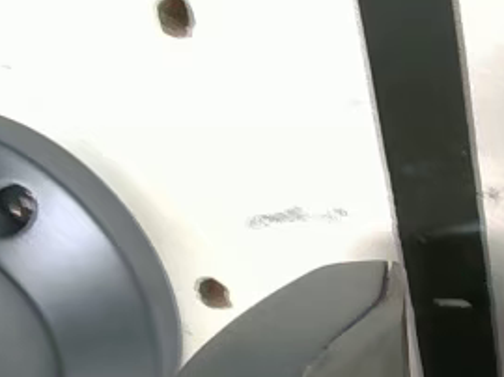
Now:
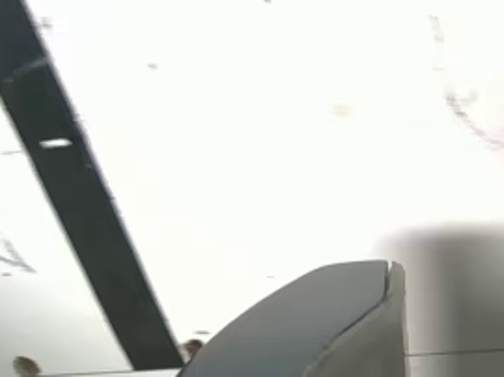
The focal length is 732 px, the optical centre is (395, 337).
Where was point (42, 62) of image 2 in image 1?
[471, 228]
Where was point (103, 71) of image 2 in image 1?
out of view
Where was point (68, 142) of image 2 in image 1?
[469, 304]
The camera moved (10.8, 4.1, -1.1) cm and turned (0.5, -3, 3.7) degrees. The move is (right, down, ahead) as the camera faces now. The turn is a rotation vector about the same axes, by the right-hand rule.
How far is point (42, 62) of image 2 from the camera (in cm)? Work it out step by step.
Match in image 1: (471, 228)
Lens distortion: small
Without the rotation = (471, 228) rotated by (-0.5, 3, -3.7) degrees = (503, 228)
Parallax in x = 503 - 42 = 461 px
Pixels from centre = 503 - 395 = 108 px
Depth = (focal length * move right - pixels from centre * move ahead) / parallax = (732 * 10.8 - 108 * (-1.1)) / 461 = (7905.6 - (-118.8)) / 461 = 8024.4 / 461 = 17.4 cm
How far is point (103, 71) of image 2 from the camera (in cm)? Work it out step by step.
Match in image 1: out of view, so can't triangulate
Estimated depth ~ 17.0 cm
